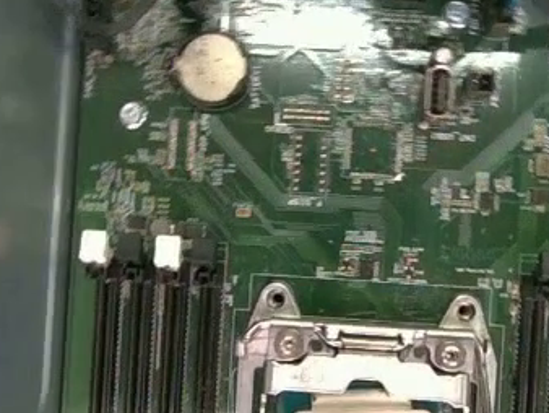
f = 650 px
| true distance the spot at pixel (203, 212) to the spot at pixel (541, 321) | 104 millimetres |
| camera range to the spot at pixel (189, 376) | 189 millimetres |
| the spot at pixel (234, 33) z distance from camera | 197 millimetres |
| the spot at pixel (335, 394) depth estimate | 181 millimetres |
